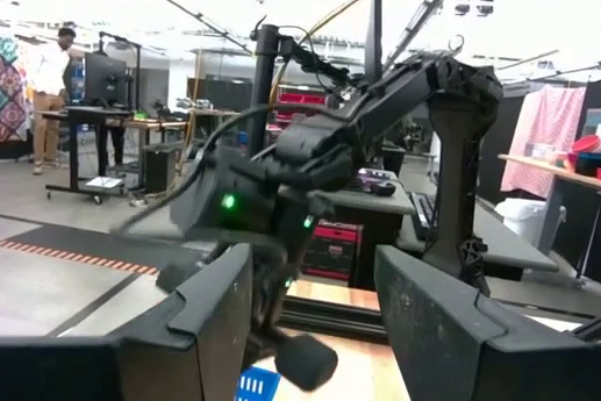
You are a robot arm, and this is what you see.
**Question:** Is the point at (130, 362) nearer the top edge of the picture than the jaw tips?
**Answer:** no

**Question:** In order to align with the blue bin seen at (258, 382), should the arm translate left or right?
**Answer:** left

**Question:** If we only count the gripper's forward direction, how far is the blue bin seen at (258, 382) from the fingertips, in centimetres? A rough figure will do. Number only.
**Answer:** 22

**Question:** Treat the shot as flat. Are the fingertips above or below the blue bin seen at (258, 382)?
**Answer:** above

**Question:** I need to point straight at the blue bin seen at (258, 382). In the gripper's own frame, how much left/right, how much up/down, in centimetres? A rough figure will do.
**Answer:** left 4, down 28

